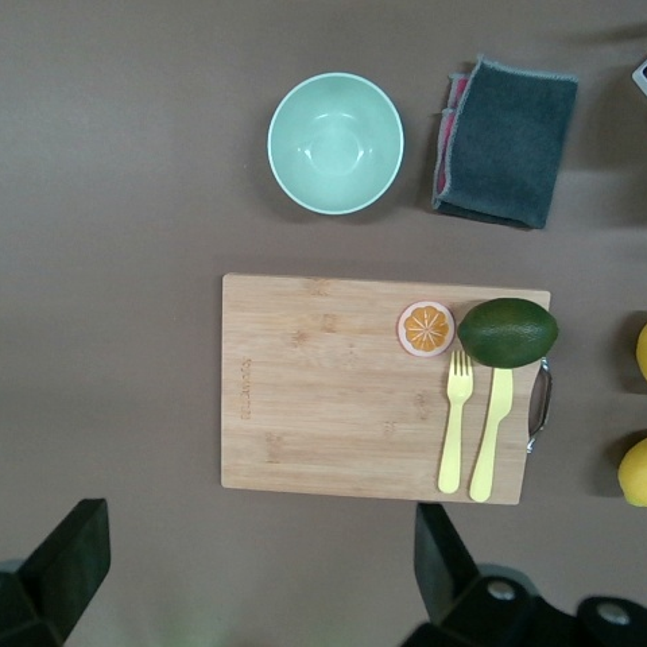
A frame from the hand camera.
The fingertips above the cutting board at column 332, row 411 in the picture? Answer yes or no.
No.
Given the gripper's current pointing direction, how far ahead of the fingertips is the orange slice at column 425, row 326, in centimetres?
About 36.4 cm.
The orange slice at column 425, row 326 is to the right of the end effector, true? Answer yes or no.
yes
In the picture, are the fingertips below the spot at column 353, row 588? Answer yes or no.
No.
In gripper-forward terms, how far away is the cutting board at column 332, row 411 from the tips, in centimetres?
Looks like 38.3 cm.
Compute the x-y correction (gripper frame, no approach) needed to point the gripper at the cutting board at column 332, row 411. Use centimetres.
It's 4.7 cm right and 7.6 cm down in the gripper's frame.
